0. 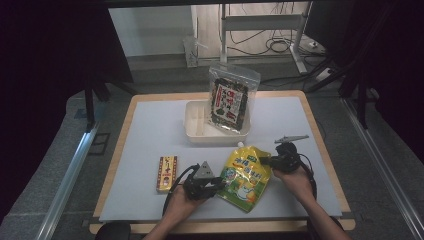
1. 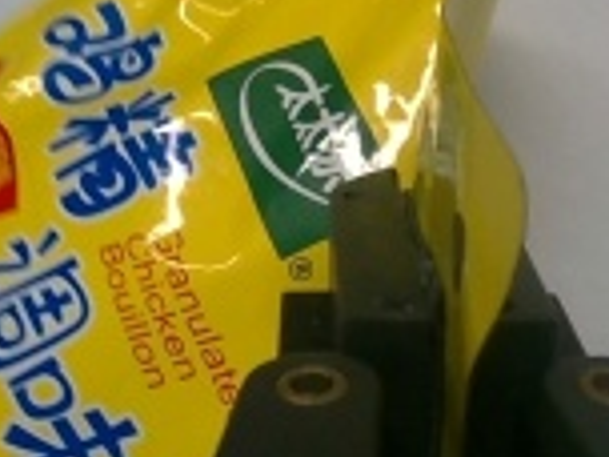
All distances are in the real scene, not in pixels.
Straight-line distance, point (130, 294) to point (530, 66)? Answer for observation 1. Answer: 74 mm
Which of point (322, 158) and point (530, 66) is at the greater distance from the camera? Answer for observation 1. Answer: point (530, 66)
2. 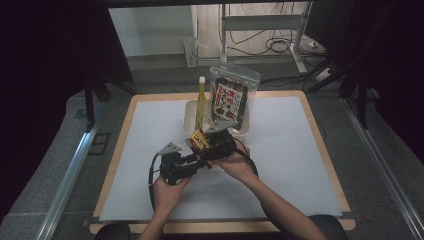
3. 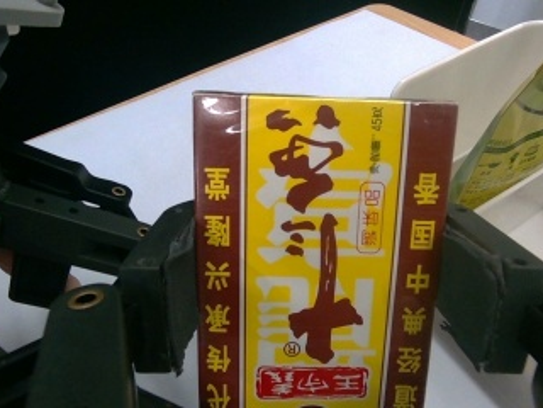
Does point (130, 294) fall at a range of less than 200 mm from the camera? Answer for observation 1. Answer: yep
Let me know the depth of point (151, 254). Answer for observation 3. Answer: 69 mm
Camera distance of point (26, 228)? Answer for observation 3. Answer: 118 mm
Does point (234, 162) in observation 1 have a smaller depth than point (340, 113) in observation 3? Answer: nope
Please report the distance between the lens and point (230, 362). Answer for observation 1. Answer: 103 mm
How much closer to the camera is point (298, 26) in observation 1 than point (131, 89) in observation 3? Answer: 986 mm
